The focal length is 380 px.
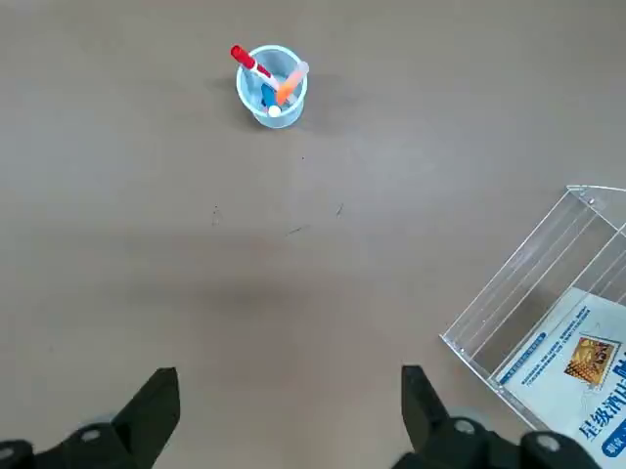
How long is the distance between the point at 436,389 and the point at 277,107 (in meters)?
0.508

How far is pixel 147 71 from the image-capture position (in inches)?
22.52

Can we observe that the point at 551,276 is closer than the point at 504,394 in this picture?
No

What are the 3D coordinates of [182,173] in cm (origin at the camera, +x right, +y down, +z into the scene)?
(-20.5, -9.8, 58.8)

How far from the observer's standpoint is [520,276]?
0.605 metres

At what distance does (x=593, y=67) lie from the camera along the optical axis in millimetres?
572

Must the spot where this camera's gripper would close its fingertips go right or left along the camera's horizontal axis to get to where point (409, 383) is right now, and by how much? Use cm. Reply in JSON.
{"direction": "right", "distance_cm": 4.0}

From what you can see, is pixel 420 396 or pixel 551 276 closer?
pixel 420 396

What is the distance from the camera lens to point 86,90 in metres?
0.575

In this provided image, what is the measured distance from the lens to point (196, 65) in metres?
0.571

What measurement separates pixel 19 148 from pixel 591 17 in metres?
0.894

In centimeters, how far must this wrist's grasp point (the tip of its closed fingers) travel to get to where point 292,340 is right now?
47.6

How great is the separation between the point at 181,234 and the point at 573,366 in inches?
22.37

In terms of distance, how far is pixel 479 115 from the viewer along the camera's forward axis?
58.0 cm

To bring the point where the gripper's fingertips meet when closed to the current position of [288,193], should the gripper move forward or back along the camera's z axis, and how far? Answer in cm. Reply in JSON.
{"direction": "forward", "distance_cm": 43.6}

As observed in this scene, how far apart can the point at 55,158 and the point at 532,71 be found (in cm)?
74.8

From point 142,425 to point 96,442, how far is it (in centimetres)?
1.9

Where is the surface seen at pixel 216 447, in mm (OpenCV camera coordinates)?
(-165, 357, 636)

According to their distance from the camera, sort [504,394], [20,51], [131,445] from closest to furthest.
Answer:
[131,445], [504,394], [20,51]

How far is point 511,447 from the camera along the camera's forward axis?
3.78 inches

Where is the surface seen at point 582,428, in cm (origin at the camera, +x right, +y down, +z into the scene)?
(29.3, 21.0, 41.1)

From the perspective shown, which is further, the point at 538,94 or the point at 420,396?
the point at 538,94

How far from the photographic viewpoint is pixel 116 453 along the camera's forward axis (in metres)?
0.096

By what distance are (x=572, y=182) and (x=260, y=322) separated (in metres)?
0.542

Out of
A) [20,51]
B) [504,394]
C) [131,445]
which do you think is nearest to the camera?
[131,445]

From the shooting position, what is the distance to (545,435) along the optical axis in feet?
0.300

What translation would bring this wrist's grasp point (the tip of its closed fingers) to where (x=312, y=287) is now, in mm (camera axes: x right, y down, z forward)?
(6, 28, 452)
